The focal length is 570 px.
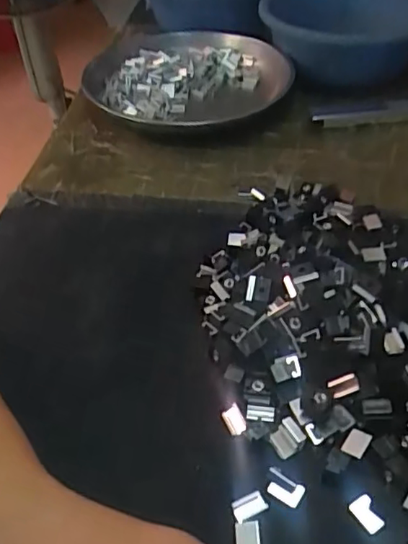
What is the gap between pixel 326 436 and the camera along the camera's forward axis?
0.31m

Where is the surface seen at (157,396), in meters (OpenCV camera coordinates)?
(-0.029, 0.076, 0.349)

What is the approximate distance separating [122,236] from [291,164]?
0.19m

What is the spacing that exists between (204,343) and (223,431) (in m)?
0.06

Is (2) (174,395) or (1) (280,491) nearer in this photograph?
(1) (280,491)

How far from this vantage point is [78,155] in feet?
1.88

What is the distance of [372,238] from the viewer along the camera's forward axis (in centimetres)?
43.6

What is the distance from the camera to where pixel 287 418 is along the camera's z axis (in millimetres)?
323

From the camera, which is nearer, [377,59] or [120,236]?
[120,236]

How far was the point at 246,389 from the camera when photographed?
340 mm

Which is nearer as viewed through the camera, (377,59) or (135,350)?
(135,350)

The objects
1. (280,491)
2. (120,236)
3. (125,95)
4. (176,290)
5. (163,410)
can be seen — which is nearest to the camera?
(280,491)

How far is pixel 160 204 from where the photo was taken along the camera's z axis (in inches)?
19.77

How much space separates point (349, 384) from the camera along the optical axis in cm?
32.3

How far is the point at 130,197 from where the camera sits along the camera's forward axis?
50.4 cm

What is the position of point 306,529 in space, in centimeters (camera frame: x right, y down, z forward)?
(5.1, 12.9, 28.5)

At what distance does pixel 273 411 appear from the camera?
33.3 cm

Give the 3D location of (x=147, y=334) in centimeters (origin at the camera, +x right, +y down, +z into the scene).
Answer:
(-3.8, 4.2, 38.3)

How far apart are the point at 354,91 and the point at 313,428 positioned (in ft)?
1.53

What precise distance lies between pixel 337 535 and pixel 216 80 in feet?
1.80

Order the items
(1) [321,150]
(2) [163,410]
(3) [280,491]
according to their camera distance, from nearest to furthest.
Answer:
1. (3) [280,491]
2. (2) [163,410]
3. (1) [321,150]

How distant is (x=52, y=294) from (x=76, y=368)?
0.246 ft

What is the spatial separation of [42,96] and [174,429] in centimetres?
102.7
